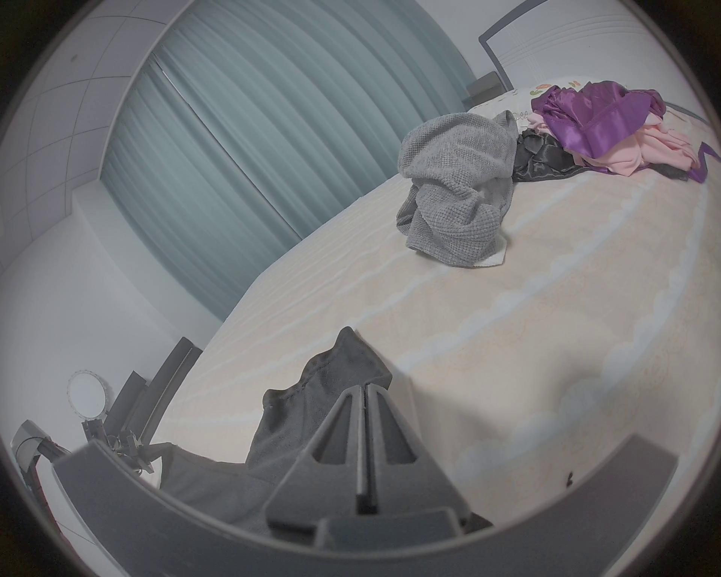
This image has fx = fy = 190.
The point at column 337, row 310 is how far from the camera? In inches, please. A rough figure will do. About 10 in from the camera.
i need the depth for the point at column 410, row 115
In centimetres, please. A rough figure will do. It's about 95 cm away.
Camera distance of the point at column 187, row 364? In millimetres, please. 1492 mm.
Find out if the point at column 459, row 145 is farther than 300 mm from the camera No
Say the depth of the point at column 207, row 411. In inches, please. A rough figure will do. About 11 in.
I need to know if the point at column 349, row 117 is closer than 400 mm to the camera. No
